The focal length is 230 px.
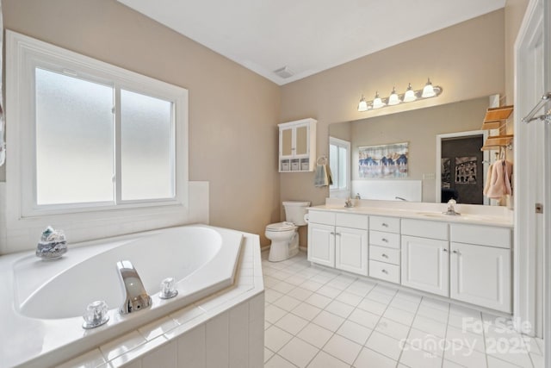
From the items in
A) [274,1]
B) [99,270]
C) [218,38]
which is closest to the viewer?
[99,270]

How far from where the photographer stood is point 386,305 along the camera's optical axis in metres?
2.01

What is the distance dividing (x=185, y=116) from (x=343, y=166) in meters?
2.06

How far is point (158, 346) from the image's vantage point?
2.42 feet

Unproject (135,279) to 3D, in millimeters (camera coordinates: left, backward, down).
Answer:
(556, -896, 380)

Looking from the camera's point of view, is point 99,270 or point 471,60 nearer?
point 99,270

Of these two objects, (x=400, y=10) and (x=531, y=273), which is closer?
(x=531, y=273)

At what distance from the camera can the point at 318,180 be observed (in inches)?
125

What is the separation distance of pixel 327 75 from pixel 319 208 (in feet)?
6.21

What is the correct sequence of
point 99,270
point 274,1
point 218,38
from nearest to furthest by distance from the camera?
point 99,270 → point 274,1 → point 218,38

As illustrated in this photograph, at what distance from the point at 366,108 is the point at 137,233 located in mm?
2872

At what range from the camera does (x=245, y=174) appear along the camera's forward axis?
10.5 ft

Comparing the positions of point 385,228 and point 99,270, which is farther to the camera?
point 385,228

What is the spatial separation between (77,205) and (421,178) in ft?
10.8

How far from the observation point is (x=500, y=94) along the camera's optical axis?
6.84 ft

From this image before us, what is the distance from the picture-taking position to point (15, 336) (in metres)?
0.71

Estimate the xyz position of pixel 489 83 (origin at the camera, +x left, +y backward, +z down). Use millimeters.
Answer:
(-2020, -2129, -951)

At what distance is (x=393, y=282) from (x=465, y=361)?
87 cm

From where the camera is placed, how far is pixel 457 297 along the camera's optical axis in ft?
6.26

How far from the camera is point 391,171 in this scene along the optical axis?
2.69 meters

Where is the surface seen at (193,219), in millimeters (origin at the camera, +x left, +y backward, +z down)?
(935, -2564, 401)

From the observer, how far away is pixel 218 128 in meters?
2.84

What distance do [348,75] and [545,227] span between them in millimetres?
2667
